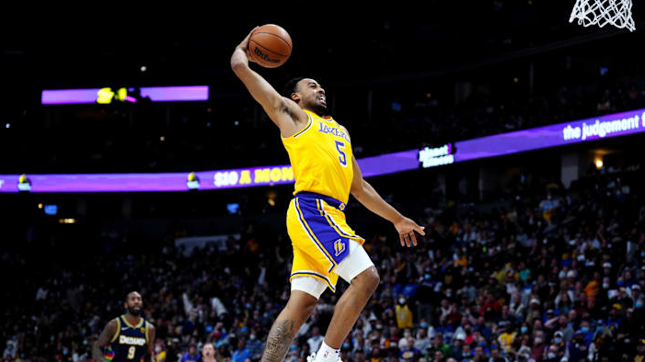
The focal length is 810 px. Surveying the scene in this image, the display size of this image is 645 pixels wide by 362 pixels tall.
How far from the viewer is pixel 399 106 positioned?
35.4 metres

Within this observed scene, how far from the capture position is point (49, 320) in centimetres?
2649

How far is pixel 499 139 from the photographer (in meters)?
25.8

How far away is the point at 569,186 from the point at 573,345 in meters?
13.7

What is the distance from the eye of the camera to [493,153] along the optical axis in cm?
2595

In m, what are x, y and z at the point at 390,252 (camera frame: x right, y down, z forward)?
(1.91, 2.01, 22.84)

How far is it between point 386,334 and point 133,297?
7.79m

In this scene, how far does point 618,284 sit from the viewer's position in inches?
586

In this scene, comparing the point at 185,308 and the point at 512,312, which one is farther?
the point at 185,308

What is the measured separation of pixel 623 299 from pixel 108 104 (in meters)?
26.7

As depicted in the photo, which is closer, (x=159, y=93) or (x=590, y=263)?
(x=590, y=263)

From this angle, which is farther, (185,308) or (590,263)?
(185,308)

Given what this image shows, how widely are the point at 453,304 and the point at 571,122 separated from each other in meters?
9.31

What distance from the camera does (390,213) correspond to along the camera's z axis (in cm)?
606

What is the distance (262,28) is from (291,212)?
132cm

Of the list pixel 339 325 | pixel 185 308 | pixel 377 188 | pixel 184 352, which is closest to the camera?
pixel 339 325

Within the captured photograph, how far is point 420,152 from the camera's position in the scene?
27.7 meters

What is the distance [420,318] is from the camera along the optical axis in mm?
17686

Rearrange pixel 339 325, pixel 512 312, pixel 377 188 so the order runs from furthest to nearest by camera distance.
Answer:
pixel 377 188, pixel 512 312, pixel 339 325

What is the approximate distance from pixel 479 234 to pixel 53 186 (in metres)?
20.1

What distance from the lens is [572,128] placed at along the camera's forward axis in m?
23.6

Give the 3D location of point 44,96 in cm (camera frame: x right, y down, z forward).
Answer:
(-1247, -378, 3645)

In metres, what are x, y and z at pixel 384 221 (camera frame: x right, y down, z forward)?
(1.97, 1.31, 25.99)
